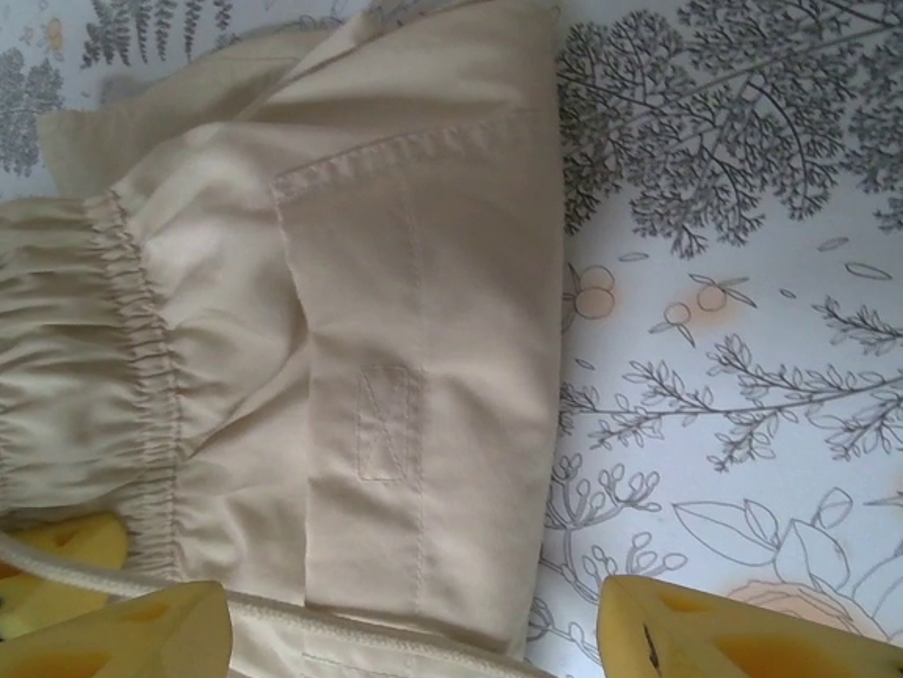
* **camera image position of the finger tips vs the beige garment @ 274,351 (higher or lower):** lower
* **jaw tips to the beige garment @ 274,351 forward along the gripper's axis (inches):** 3
